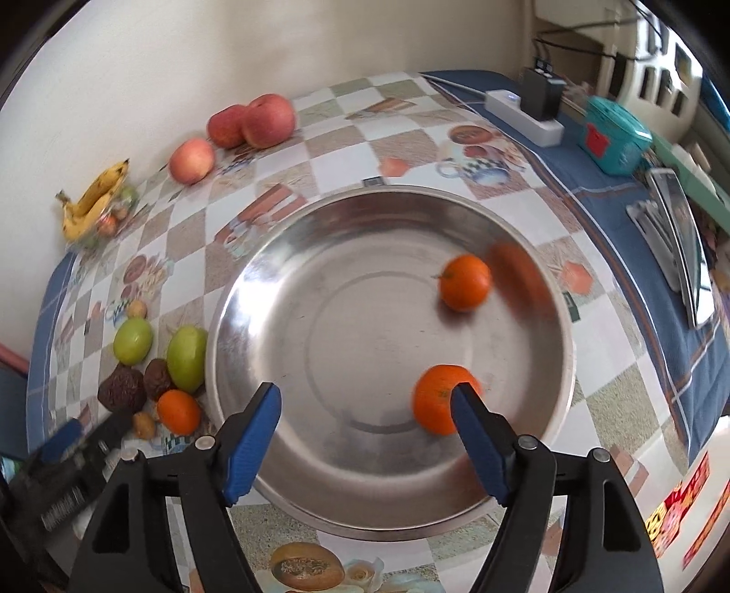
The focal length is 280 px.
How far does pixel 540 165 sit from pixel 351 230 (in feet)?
0.690

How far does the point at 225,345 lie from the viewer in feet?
0.564

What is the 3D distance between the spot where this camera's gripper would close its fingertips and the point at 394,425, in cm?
4.6

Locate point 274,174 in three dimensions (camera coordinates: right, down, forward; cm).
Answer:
(-9.7, -15.1, 26.8)

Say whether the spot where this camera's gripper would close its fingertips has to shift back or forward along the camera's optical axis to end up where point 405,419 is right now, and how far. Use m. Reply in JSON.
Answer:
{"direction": "forward", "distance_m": 0.030}

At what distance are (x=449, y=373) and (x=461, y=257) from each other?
7.3cm

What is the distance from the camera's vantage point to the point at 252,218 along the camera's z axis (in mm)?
249

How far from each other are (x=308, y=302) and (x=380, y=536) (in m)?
0.161

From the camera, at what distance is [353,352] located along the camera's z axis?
0.182 metres

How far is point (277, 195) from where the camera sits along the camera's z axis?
253mm

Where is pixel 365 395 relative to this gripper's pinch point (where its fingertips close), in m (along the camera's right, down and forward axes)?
(0.000, 0.015, 0.041)

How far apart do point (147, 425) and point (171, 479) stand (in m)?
0.174

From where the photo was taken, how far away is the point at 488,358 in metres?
0.164

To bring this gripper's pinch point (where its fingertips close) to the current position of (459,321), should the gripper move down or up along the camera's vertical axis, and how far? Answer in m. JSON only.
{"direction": "up", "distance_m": 0.031}

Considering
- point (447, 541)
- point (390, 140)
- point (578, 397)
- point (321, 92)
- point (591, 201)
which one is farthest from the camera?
point (321, 92)

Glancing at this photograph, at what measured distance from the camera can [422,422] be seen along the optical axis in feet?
0.464

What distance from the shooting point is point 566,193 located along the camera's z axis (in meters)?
0.199

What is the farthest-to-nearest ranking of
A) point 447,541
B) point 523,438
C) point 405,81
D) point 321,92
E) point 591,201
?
point 321,92 → point 405,81 → point 591,201 → point 447,541 → point 523,438

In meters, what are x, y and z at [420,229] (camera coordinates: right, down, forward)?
(0.043, -0.063, 0.202)

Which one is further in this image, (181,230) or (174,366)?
(181,230)

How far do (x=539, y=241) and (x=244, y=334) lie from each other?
239 mm

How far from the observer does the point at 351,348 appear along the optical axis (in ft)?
0.604

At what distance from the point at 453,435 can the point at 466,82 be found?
0.509 meters

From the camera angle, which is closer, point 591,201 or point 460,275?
point 460,275

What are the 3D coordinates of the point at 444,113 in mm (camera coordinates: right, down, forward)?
(102, -251, 275)

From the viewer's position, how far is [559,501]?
11.5 cm

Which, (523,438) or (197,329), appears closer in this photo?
(523,438)
